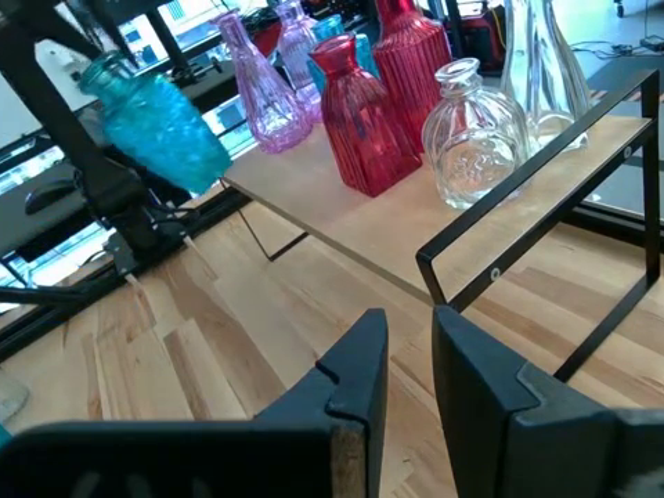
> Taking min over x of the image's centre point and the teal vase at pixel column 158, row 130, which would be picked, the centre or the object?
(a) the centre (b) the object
(b) the object
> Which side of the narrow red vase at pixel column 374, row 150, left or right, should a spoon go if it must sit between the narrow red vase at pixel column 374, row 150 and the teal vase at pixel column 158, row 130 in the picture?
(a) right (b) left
(b) left
